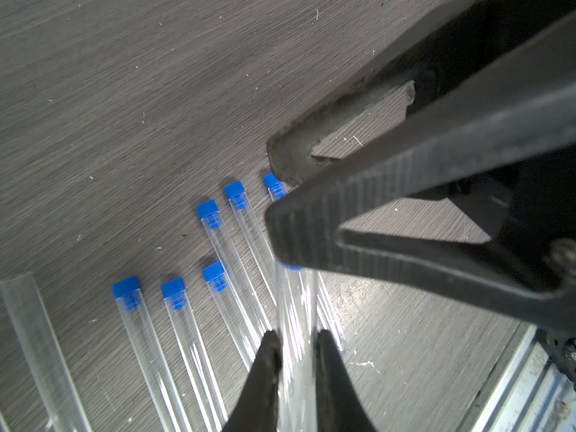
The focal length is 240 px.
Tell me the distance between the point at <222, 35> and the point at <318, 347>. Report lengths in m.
~0.258 meters.

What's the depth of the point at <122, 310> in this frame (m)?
~0.180 meters.

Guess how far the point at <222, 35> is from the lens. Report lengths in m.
~0.225 meters.

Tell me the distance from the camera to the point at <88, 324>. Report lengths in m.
~0.173 meters.

